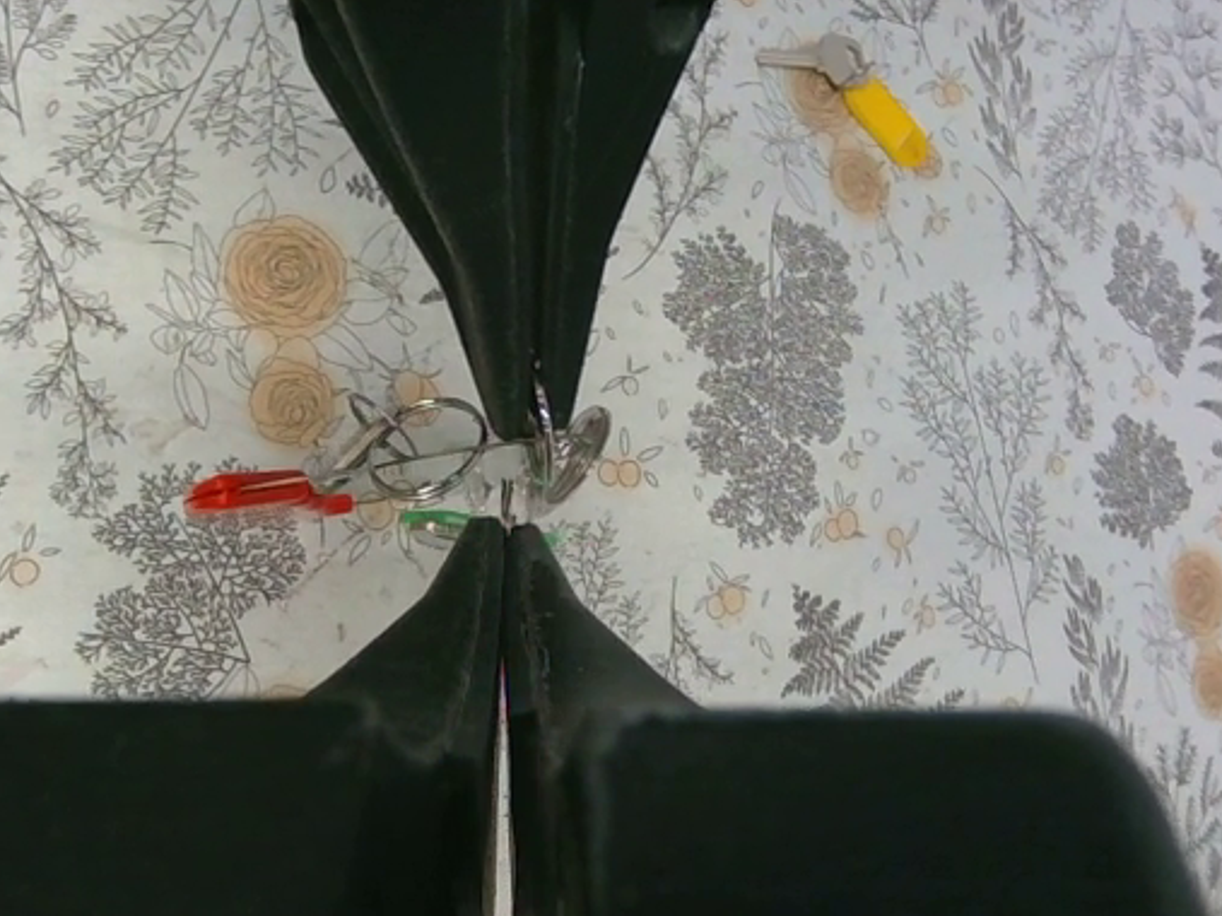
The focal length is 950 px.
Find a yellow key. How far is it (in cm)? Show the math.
Position in the image: (873, 104)
Endpoints: (858, 85), (920, 163)
Apparent span = sqrt((920 - 858)**2 + (163 - 85)**2) = 100 px
True span ~ 4.3 cm
Distance from the camera = focal length * true span / apparent span = 950 * 4.3 / 100 = 40.9 cm
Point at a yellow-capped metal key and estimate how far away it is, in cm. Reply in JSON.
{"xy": [835, 54], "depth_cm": 38.7}
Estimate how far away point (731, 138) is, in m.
0.367
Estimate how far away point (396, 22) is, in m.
0.096
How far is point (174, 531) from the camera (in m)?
0.278
